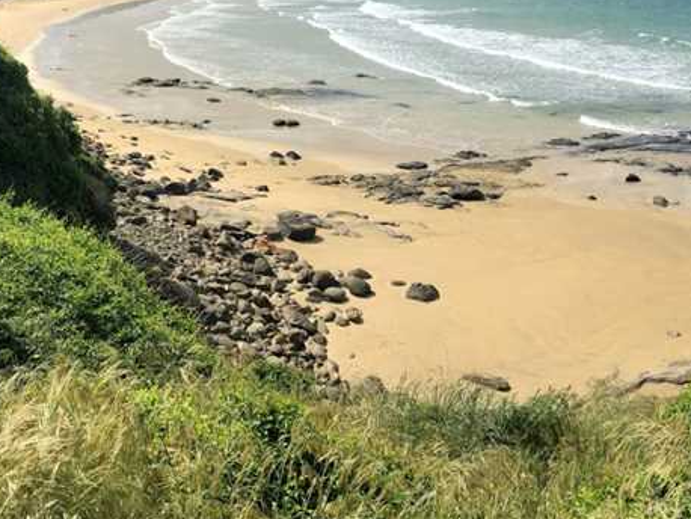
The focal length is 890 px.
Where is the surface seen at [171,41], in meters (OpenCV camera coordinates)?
(-8.83, -11.14, 46.05)

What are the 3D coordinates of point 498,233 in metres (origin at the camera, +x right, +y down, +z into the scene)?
(2.68, -0.46, 15.49)

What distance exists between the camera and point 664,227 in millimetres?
15892

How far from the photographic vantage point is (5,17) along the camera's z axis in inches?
2237

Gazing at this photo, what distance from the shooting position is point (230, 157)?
20621 mm

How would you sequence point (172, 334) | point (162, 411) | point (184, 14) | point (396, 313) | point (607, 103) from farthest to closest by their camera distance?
point (184, 14), point (607, 103), point (396, 313), point (172, 334), point (162, 411)

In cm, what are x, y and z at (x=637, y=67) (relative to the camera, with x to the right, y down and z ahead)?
(1265, -832, 3706)

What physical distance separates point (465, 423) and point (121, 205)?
928 centimetres

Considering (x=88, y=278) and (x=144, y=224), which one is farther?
(x=144, y=224)

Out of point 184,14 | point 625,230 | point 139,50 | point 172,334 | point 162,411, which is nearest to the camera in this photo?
point 162,411

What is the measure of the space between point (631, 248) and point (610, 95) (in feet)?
53.7

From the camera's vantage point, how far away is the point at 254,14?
2560 inches

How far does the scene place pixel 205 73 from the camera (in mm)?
35074

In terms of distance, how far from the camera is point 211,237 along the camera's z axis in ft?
44.6

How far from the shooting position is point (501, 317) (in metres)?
12.0

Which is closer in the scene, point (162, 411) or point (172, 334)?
point (162, 411)

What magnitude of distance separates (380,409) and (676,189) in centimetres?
1349

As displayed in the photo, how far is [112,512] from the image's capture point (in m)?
3.65

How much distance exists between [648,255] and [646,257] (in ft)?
0.30

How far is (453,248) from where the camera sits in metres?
14.7

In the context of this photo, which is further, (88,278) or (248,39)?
(248,39)

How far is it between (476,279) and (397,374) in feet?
11.5

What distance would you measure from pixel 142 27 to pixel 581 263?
4401 cm
